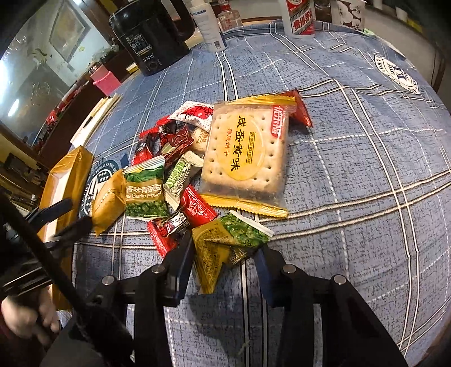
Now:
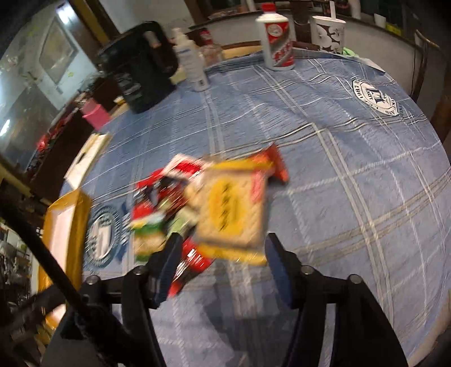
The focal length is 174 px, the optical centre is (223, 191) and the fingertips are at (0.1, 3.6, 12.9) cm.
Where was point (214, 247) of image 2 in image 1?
[222, 193]
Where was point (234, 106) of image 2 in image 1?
[252, 61]
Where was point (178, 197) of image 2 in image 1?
[183, 140]
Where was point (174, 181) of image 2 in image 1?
[180, 127]
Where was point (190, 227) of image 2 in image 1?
[193, 172]
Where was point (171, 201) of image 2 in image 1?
[174, 145]
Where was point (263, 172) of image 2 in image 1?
[284, 108]
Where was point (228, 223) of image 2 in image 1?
[240, 164]
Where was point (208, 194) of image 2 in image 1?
[217, 132]
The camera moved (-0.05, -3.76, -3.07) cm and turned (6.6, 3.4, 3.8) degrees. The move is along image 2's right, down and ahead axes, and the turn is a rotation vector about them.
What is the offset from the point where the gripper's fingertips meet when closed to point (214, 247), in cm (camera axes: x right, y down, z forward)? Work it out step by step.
Match in image 1: (222, 193)
Lens distortion: small
With the camera's turn undone = (222, 193) rotated by (-6.6, -3.4, -3.8) degrees = (212, 214)
Disparity in y = 214 - 247 = -33 px
Pixels from centre = 214 - 191 = 23 px
Depth = (focal length × move down - pixels from centre × move ahead) / disparity = (174 × (-3.76) - 23 × (-3.07)) / (-33) = (-654.24 - (-70.61)) / (-33) = -583.63 / (-33) = 17.7 cm
Right of the camera ≈ -0.9 cm
Down from the camera ≈ 5.9 cm
From the fingertips = (right, down, depth) - fingertips = (-0.9, 5.9, 17.7) - (0.1, 3.6, 12.9) = (-1.0, 2.3, 4.8) cm
Between the fingers? no
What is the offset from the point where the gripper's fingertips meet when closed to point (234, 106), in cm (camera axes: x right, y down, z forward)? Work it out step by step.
Match in image 1: (252, 61)
Lens distortion: too large to triangulate
Depth by eye ≈ 28.1 cm
Right of the camera ≈ 2.0 cm
Down from the camera ≈ -15.0 cm
From the fingertips = (right, down, depth) - fingertips = (2.0, -15.0, 28.1) - (0.1, 3.6, 12.9) = (1.9, -18.6, 15.2) cm
Between the fingers? no
